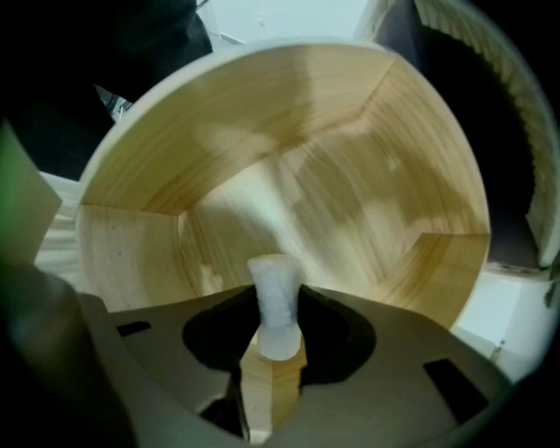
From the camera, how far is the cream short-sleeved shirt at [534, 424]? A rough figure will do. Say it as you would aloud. not in frame
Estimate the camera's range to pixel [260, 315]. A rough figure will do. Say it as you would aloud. nine centimetres
